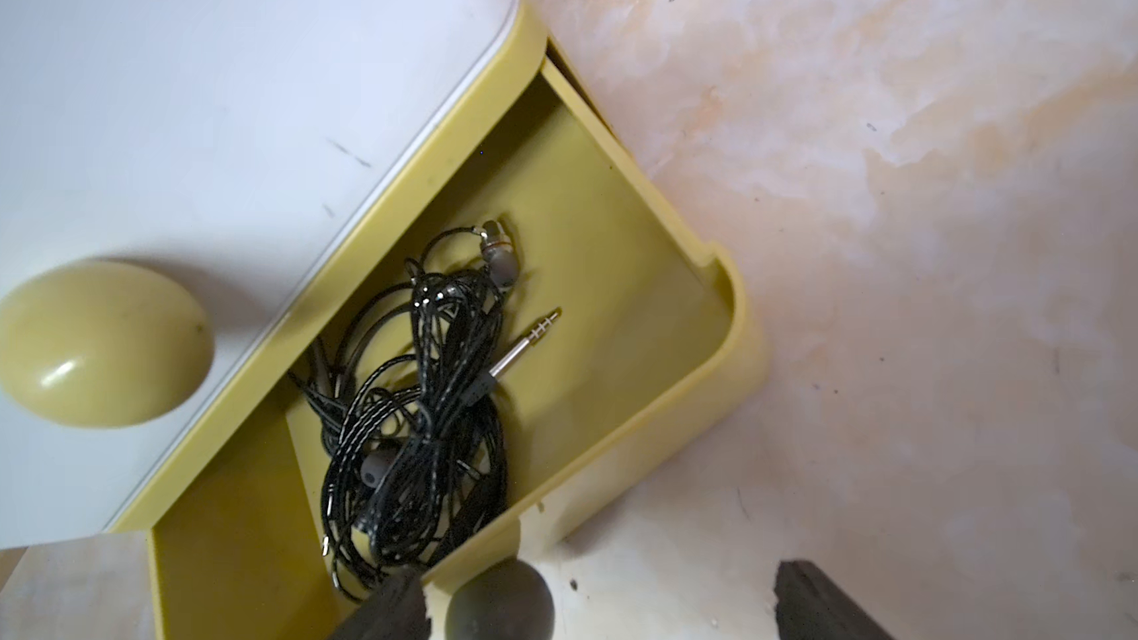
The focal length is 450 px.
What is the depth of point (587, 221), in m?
0.16
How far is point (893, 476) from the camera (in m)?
0.12
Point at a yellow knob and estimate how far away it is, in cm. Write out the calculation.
Pixel: (98, 338)
Opposite edges: (99, 260), (99, 427)
Size in pixels = 427 − 260 = 167 px
True size ≈ 2.9 cm
Depth = focal length × true size ÷ size in pixels = 450 × 2.9 ÷ 167 = 7.8 cm
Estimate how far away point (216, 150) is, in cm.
8.1
